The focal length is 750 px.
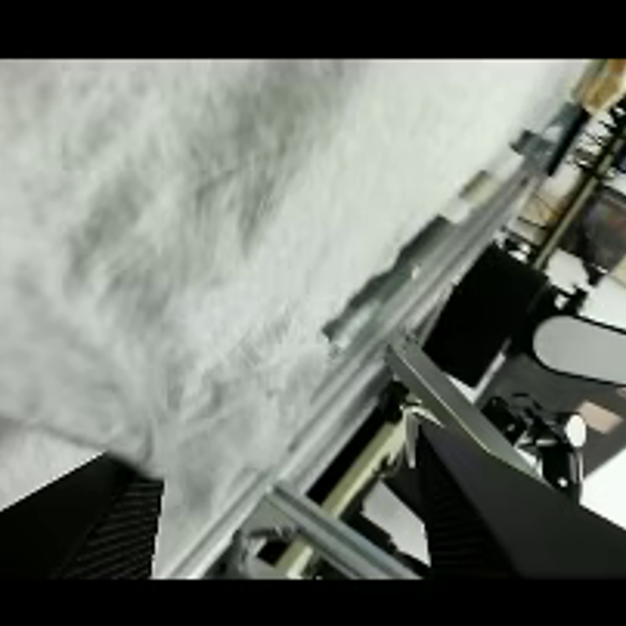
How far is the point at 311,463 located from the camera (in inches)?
25.29

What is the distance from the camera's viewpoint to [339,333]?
0.486 meters

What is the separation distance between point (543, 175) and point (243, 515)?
2.723 ft

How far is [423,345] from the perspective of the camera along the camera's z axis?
76.3 cm

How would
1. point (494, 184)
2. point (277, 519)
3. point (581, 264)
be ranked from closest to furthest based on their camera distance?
point (277, 519)
point (494, 184)
point (581, 264)

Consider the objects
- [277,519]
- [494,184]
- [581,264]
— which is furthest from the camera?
[581,264]

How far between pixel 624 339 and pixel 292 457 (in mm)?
360

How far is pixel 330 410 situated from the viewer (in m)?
0.551

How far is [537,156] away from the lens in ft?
2.981

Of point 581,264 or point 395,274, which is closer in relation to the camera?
point 395,274

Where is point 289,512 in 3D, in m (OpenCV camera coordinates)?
(-0.015, 0.131, 0.483)

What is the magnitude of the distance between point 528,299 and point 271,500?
35.3 cm

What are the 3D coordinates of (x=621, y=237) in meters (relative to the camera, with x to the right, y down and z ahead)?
(1.312, -0.323, 3.226)

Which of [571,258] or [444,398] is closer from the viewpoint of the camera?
[444,398]

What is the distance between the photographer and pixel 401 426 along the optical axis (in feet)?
2.996

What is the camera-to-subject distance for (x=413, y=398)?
794 mm

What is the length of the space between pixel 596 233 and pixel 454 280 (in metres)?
2.820

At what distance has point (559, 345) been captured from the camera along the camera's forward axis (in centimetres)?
70.9

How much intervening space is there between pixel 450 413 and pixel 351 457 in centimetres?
27.5

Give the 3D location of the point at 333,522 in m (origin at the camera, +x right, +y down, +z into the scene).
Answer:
(0.013, 0.138, 0.487)

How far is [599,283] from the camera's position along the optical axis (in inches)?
133.50

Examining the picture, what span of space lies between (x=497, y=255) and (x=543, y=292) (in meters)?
0.058

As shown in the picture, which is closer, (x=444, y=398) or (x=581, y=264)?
(x=444, y=398)
